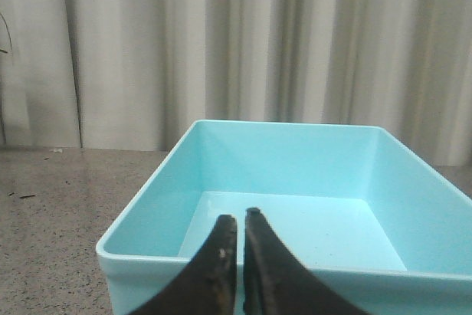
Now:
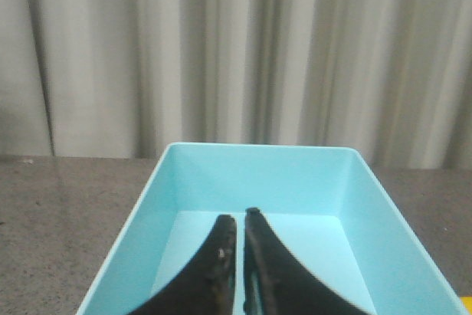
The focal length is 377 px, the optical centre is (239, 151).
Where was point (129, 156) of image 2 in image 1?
[154, 148]
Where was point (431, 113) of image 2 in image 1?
[456, 108]
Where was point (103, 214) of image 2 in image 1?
[129, 193]
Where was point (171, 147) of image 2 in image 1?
[195, 124]
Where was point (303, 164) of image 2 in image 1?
[327, 142]
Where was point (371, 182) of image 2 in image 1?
[399, 149]
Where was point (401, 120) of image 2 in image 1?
[425, 115]
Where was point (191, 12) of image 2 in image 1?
[217, 7]
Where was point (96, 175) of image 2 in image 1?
[122, 163]
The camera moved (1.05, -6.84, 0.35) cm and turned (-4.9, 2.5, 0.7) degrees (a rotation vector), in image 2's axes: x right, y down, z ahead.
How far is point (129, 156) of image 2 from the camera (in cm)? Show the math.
Same point in image 1: (154, 148)
Lens distortion: small
Corrected for the turn = (154, 148) rotated by (4.9, -2.5, -0.7) degrees = (136, 117)
Parallax in y = 117 - 156 = -39 px
Pixels from centre = 117 - 151 = -34 px
Depth = (focal length * move down - pixels from centre * move ahead) / parallax = (377 * (-6.84) - (-34) * 0.35) / (-39) = (-2578.68 - (-11.9)) / (-39) = -2566.78 / (-39) = 65.8 cm
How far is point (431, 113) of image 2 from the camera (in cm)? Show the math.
Same point in image 1: (456, 108)
Lens distortion: small
Corrected for the turn = (456, 108) rotated by (4.9, -2.5, -0.7) degrees = (437, 74)
Parallax in y = 74 - 113 = -39 px
Pixels from centre = 74 - 151 = -77 px
Depth = (focal length * move down - pixels from centre * move ahead) / parallax = (377 * (-6.84) - (-77) * 0.35) / (-39) = (-2578.68 - (-26.95)) / (-39) = -2551.73 / (-39) = 65.4 cm
